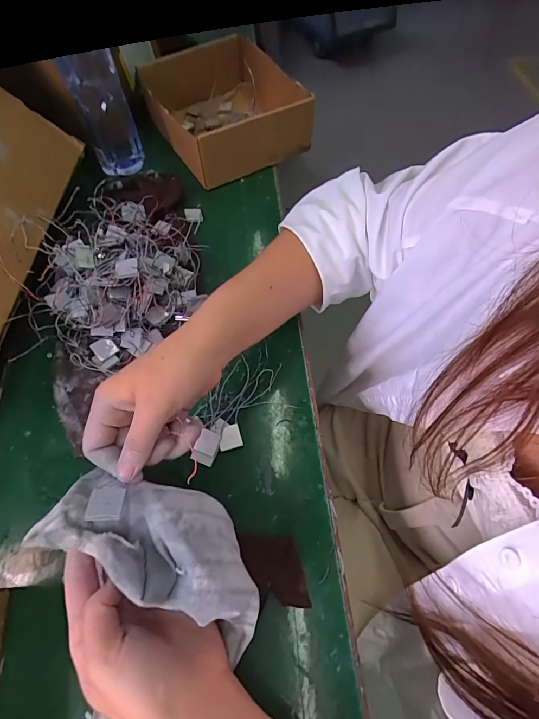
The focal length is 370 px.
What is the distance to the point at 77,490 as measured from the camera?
254 millimetres

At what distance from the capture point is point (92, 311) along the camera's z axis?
0.339m

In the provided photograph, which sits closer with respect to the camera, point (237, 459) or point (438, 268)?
point (438, 268)

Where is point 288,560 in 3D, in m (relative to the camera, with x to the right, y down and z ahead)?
(0.014, 0.155, 0.286)

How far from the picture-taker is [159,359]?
23.9cm

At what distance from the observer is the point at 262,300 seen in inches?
11.60

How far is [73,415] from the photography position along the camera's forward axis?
0.345 m

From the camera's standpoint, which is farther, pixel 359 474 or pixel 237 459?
pixel 359 474

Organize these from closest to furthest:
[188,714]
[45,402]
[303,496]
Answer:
[188,714], [303,496], [45,402]

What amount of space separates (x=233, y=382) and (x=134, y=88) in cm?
47.5

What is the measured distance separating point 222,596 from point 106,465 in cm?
11.0

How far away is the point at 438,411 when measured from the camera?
0.806 ft

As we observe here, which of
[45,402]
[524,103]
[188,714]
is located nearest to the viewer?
[188,714]

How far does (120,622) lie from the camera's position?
8.57 inches

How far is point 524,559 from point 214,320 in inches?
9.19

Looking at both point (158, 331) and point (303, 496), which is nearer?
point (303, 496)

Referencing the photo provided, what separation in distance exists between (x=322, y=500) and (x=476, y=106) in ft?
1.285

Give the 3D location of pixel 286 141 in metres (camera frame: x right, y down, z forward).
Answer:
(0.023, -0.294, 0.501)

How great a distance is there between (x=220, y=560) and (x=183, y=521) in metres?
0.034

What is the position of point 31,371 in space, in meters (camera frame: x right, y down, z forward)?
(-0.238, 0.012, 0.372)

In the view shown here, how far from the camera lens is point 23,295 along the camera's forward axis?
34.4 cm

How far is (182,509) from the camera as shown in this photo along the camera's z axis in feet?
0.786

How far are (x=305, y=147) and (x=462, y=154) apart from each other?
29.7 centimetres
